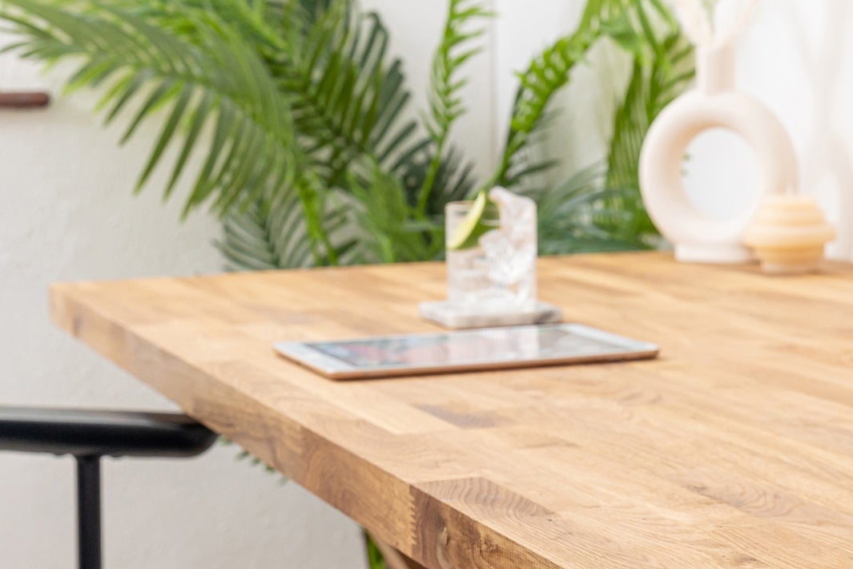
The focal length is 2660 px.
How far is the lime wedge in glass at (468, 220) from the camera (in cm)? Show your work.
Endpoints: (487, 191), (447, 248)
Real span ≈ 5.8 cm
Apparent span = √((487 − 447)² + (248 − 191)²) = 70 px
Distance = focal length × real span ÷ apparent span = 2660 × 5.8 ÷ 70 = 220.4 cm
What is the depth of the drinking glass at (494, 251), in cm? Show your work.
Endpoints: (493, 188), (493, 310)
Real span ≈ 10.1 cm
Apparent span = 310 − 188 = 122 px
Distance = focal length × real span ÷ apparent span = 2660 × 10.1 ÷ 122 = 220.2 cm
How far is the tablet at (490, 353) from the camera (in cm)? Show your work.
Endpoints: (301, 365), (652, 343)
Real span ≈ 26.3 cm
Apparent span = √((652 − 301)² + (365 − 343)²) = 352 px
Distance = focal length × real span ÷ apparent span = 2660 × 26.3 ÷ 352 = 198.7 cm
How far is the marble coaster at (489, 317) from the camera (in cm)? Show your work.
Endpoints: (420, 315), (561, 315)
Real span ≈ 11.4 cm
Apparent span = 561 − 420 = 141 px
Distance = focal length × real span ÷ apparent span = 2660 × 11.4 ÷ 141 = 215.1 cm
